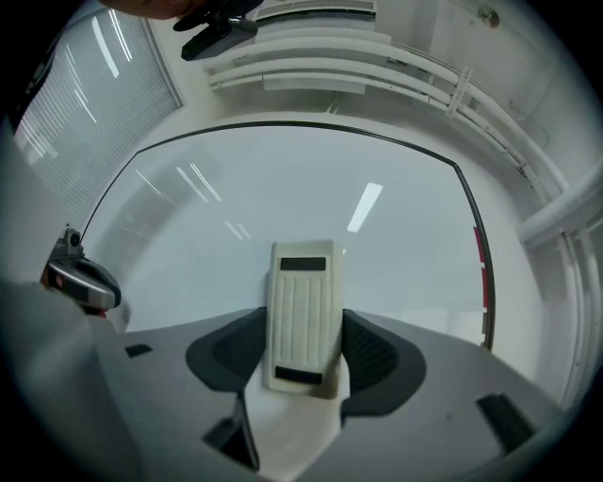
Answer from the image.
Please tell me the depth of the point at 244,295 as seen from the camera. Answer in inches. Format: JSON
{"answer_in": 4.8}
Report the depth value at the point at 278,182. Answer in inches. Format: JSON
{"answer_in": 6.8}
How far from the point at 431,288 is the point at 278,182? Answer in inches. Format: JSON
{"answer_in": 8.3}
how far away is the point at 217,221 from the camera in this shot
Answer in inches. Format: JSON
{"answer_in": 6.2}
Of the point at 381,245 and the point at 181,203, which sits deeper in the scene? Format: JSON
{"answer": "point at 181,203"}
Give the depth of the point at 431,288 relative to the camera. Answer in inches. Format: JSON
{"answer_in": 4.3}
